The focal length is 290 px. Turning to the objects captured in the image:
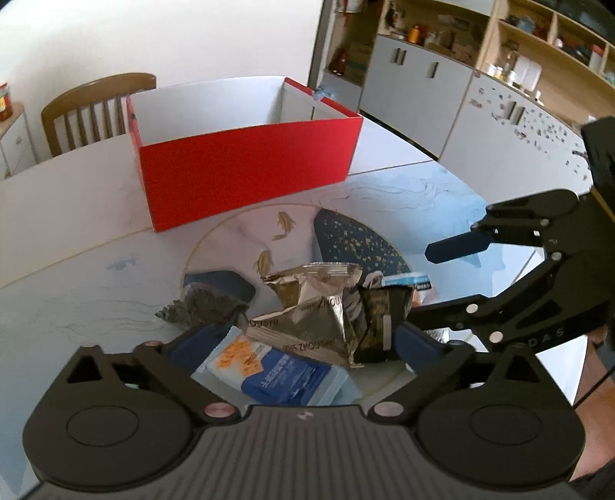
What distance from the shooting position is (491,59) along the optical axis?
1410 millimetres

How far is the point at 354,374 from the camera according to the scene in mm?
229

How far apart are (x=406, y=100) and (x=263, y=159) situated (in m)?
2.308

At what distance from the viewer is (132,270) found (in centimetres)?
26.0

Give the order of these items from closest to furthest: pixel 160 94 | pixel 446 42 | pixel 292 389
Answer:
1. pixel 292 389
2. pixel 160 94
3. pixel 446 42

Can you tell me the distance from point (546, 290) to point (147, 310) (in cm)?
30.6

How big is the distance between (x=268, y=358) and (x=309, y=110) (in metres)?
0.392

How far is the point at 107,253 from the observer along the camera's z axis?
267mm

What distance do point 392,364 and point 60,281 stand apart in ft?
1.154

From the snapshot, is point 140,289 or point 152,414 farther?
point 140,289

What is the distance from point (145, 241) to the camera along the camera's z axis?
0.288 m

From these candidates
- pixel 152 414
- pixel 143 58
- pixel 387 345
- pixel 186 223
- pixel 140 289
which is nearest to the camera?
pixel 152 414

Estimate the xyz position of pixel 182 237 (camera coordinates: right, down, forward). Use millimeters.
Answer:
(-136, -20, 301)

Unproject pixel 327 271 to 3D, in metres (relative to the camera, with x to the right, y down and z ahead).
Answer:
(0.020, 0.014, 0.249)

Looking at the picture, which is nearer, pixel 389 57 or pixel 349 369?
pixel 349 369

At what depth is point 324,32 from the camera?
2.378 m

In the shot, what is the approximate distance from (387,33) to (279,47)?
66.94 inches

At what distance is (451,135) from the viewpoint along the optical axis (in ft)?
6.100

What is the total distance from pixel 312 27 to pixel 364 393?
4.669 feet

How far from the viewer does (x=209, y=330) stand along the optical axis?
0.127 metres

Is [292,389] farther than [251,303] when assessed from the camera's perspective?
No

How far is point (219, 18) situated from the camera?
804 mm

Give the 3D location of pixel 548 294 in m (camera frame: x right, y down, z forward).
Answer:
(0.125, 0.020, 0.107)
